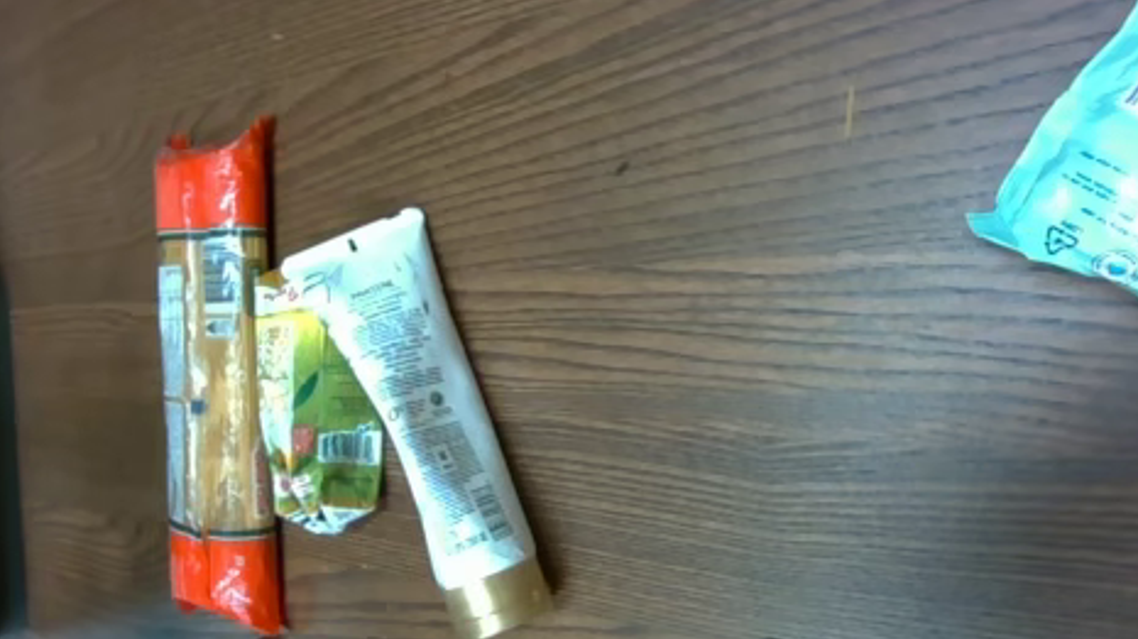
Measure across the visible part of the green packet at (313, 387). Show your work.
True size ≈ 13.0 cm
Edge pixels: (297, 290), (339, 531)
Size in pixels = √((339 - 297)² + (531 - 290)²) = 245 px
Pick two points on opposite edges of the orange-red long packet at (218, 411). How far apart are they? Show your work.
True size ≈ 27.5 cm
Edge pixels: (212, 149), (224, 614)
Size in pixels = √((224 - 212)² + (614 - 149)²) = 465 px
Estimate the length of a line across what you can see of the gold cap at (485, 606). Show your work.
True size ≈ 4.5 cm
Edge pixels: (451, 620), (545, 584)
Size in pixels = √((545 - 451)² + (620 - 584)²) = 101 px
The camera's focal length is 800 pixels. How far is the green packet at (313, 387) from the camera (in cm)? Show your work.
Distance from the camera = focal length × true size / size in pixels = 800 × 13.0 / 245 = 42.4 cm
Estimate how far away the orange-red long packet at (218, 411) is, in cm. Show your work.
Distance from the camera = focal length × true size / size in pixels = 800 × 27.5 / 465 = 47.3 cm
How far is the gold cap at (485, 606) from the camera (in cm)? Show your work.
Distance from the camera = focal length × true size / size in pixels = 800 × 4.5 / 101 = 35.6 cm
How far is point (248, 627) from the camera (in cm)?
51.7
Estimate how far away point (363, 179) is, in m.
0.435
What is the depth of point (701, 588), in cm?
34.3
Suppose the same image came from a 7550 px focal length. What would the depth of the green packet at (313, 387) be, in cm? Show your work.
Distance from the camera = focal length × true size / size in pixels = 7550 × 13.0 / 245 = 400.6 cm
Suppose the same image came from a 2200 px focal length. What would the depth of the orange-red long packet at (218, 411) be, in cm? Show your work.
Distance from the camera = focal length × true size / size in pixels = 2200 × 27.5 / 465 = 130.1 cm
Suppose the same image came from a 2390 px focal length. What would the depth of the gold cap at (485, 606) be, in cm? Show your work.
Distance from the camera = focal length × true size / size in pixels = 2390 × 4.5 / 101 = 106.5 cm
